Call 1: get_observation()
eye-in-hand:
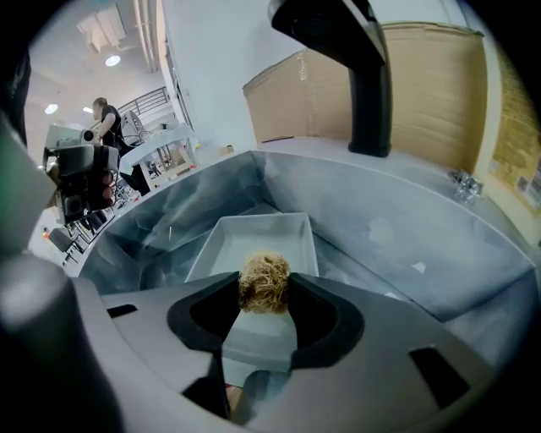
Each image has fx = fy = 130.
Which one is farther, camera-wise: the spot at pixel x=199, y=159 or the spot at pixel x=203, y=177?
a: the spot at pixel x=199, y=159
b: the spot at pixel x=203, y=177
a
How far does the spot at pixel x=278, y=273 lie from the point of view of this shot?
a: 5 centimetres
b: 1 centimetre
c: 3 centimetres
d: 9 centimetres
d
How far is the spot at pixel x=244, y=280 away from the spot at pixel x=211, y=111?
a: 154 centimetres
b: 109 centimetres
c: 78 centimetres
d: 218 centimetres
b
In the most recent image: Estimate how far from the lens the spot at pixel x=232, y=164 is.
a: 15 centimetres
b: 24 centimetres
b
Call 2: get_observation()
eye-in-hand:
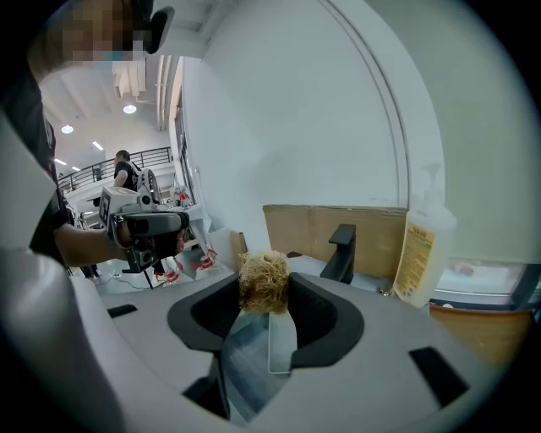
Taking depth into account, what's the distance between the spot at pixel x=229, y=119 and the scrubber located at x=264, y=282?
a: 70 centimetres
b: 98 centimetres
b
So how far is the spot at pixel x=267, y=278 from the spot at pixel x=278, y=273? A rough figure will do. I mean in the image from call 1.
1 centimetre
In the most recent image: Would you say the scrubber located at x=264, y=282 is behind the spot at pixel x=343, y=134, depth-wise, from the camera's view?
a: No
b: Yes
a
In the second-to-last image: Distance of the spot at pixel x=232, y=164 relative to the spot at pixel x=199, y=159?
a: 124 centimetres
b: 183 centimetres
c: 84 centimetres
c
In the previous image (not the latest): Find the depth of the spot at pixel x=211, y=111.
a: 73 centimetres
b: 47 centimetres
a
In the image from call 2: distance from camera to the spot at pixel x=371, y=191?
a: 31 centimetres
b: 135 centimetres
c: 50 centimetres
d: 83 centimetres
a
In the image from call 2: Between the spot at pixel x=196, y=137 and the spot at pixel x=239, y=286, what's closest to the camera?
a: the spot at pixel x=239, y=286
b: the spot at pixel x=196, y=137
a
